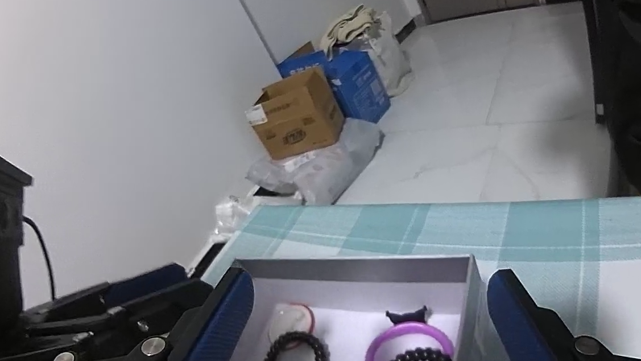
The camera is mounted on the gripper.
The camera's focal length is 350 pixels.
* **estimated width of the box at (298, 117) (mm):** 288
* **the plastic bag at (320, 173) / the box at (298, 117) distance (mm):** 198
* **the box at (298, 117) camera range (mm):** 1094
